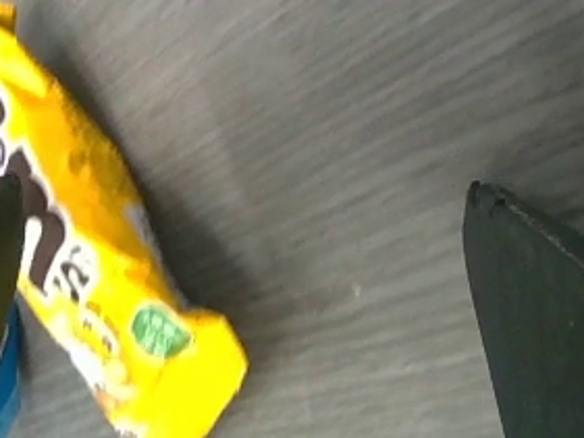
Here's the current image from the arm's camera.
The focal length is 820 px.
Q: Where in the image can you see the yellow bag?
A: column 73, row 235
Q: How far are the surface at column 73, row 111 and the surface at column 312, row 260 from each other?
A: That's roughly 0.076 m.
Q: Where along the depth axis is the surface at column 425, row 436, counting from the camera?
A: That's 0.179 m.
